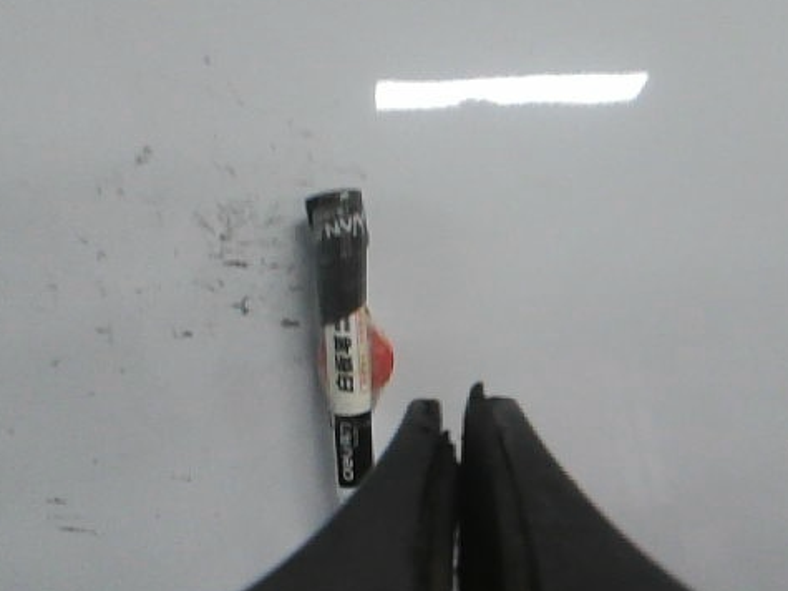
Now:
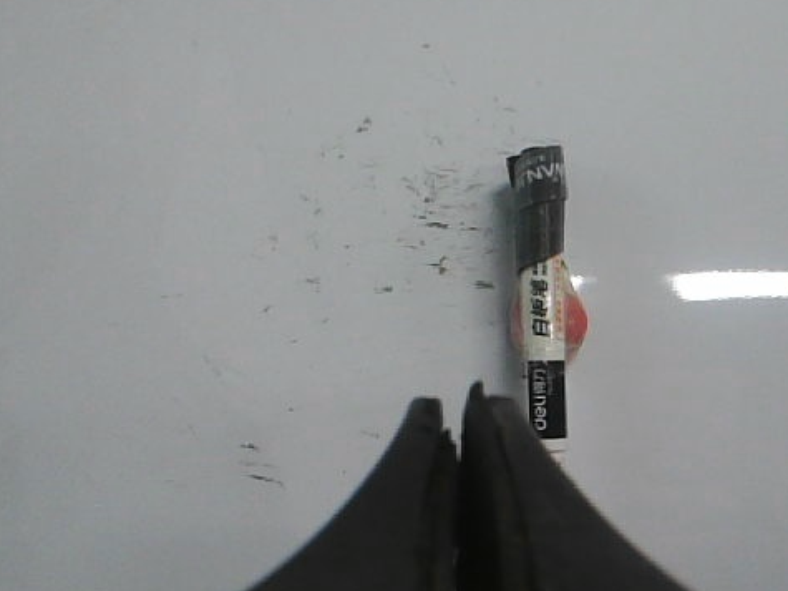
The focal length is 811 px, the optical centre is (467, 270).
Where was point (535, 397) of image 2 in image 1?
[341, 449]
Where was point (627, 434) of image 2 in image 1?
hidden
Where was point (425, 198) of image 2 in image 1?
[220, 235]
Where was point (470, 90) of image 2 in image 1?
[261, 114]
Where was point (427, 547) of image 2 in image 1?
on the gripper
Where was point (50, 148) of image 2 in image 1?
out of view
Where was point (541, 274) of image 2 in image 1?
[344, 331]
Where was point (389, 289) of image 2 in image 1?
[189, 334]
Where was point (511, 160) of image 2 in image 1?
[309, 204]
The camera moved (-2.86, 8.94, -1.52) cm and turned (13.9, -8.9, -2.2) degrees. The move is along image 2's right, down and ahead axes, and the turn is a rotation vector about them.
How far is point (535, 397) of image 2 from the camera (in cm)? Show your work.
Same point in image 1: (341, 449)
Lens distortion: small
With the camera's turn undone = (341, 449) rotated by (-13.9, 8.9, 2.2) degrees = (452, 665)
Parallax in y = 665 - 397 = 268 px
Pixels from centre = 665 - 270 = 395 px
Depth = (focal length * move down - pixels from centre * move ahead) / parallax = (811 * 8.94 - 395 * (-1.52)) / 268 = (7250.34 - (-600.4)) / 268 = 7850.74 / 268 = 29.3 cm
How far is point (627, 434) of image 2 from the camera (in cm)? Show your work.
Same point in image 1: hidden, so can't triangulate
Depth: about 31.9 cm
